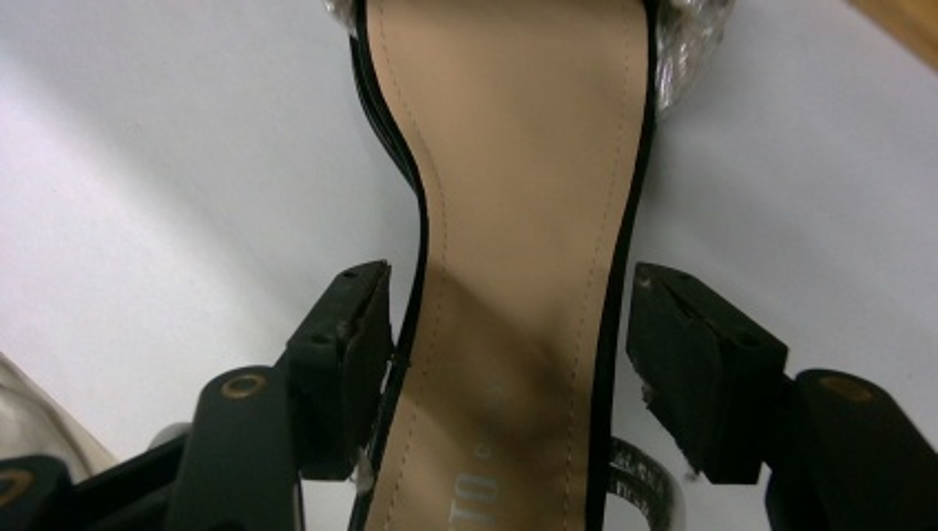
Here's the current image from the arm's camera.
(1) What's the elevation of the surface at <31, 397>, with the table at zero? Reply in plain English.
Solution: Its height is 0.00 m.
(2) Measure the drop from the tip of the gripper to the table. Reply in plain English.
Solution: The drop is 0.03 m.
